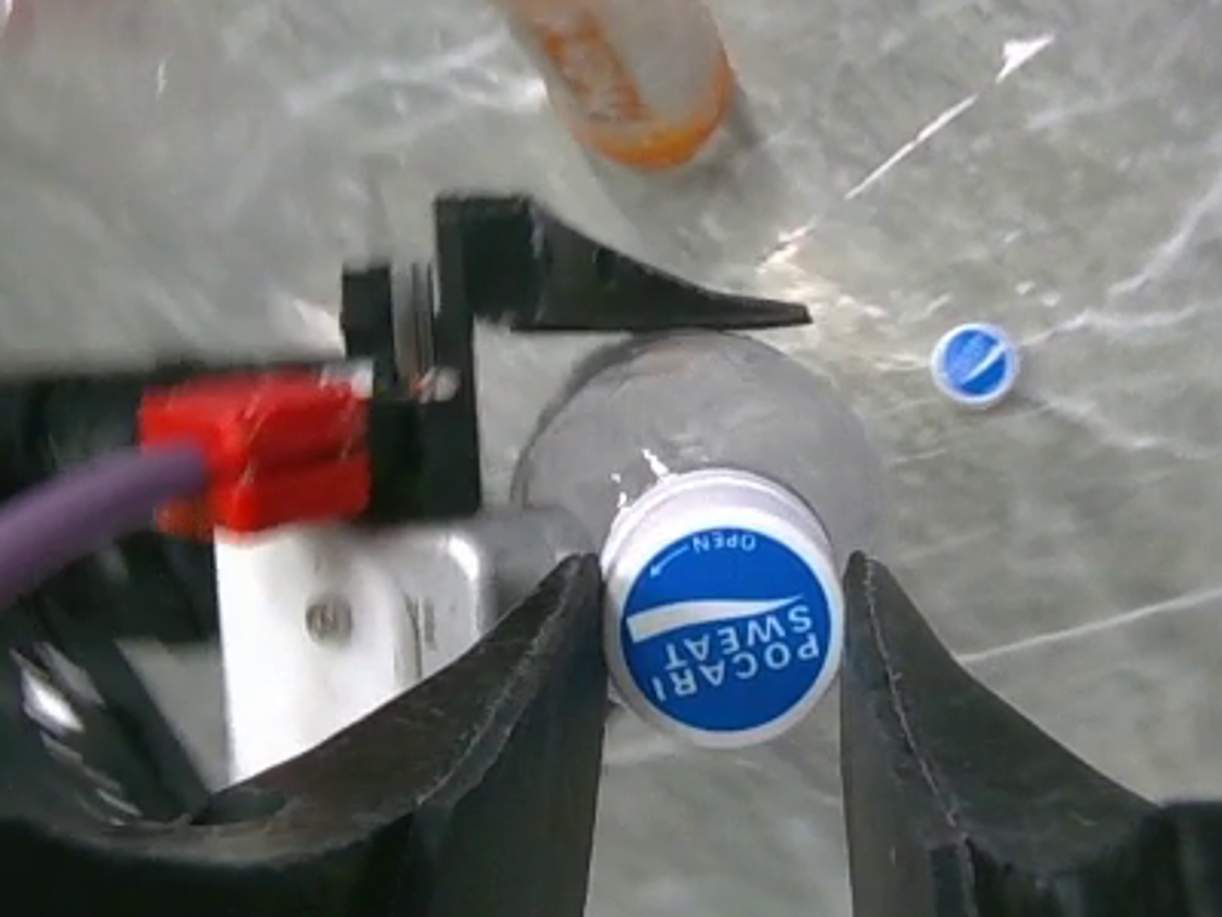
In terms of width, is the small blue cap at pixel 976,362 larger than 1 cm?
yes

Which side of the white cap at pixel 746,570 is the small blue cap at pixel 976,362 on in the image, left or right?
right

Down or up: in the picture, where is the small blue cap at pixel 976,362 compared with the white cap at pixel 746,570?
up

